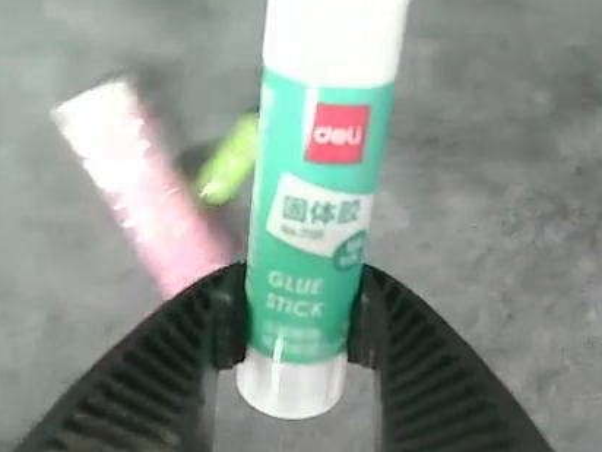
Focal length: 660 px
Tell which is farther away: the green pen at <230, 157> or the spot at <32, 420>.
Answer: spot at <32, 420>
